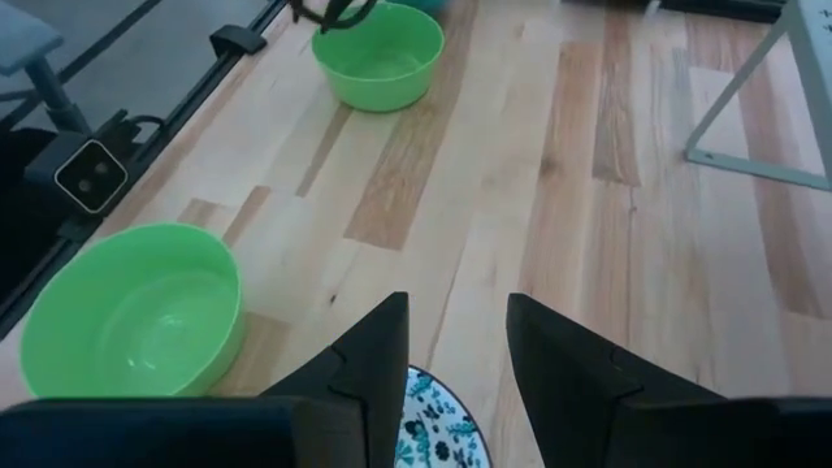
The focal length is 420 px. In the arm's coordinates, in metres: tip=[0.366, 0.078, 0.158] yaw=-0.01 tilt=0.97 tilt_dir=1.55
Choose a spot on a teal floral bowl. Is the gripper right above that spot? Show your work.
Teal floral bowl: pixel (440, 436)
Where the gripper would land: (433, 410)
Gap right in the image ≈ 0.003 m
Gap up in the image ≈ -0.011 m
Image right, in the arm's axes = (cos(yaw), sin(yaw)) = (cos(-0.01), sin(-0.01)) = (1.000, -0.010)
Image up, in the arm's axes = (-sin(yaw), cos(yaw)) = (0.010, 1.000)
Move = gap right × image right + gap up × image up = 0.003 × (1.000, -0.010) + (-0.011) × (0.010, 1.000) = (0.003, -0.011) m
Target = tip + move = (0.366, 0.078) + (0.003, -0.011) = (0.369, 0.067) m
Distance to move = √(0.003² + (-0.011)²) = 0.011 m
Lined up (within 0.02 m)? 0.011 < 0.02, so yes
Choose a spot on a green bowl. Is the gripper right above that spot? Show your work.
Green bowl: pixel (377, 57)
Where the gripper would land: (433, 410)
Gap right in the image ≈ -0.049 m
Gap up in the image ≈ 0.356 m
Image right, in the arm's axes = (cos(yaw), sin(yaw)) = (cos(-0.01), sin(-0.01)) = (1.000, -0.010)
Image up, in the arm's axes = (-sin(yaw), cos(yaw)) = (0.010, 1.000)
Move = gap right × image right + gap up × image up = -0.049 × (1.000, -0.010) + 0.356 × (0.010, 1.000) = (-0.045, 0.356) m
Target = tip + move = (0.366, 0.078) + (-0.045, 0.356) = (0.321, 0.434) m
Distance to move = √((-0.045)² + 0.356²) = 0.359 m
Lined up (within 0.02 m)? 0.359 ≥ 0.02, so no
